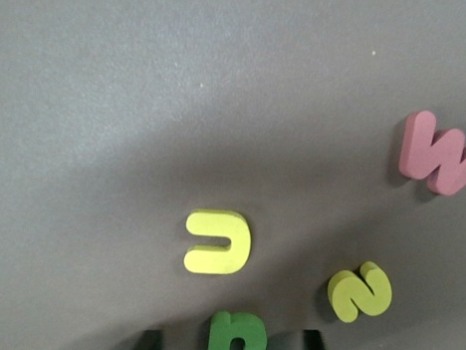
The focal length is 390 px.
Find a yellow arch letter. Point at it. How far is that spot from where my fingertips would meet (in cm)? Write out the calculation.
Where the fingertips would meet: pixel (231, 348), depth ≈ 16.4 cm
Yellow arch letter: pixel (203, 258), depth ≈ 14.8 cm
Forward = object depth - fingertip depth = 14.8 - 16.4 = -1.6 cm
Right of the fingertips ≈ -1.0 cm
Down from the fingertips ≈ -4.1 cm
Total distance = √(forward² + right² + down²) = √((-1.6)² + (-1.0)² + (-4.1)²) = 4.5 cm
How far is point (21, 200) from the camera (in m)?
0.14
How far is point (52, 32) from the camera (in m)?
0.13
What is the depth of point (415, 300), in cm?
16.6
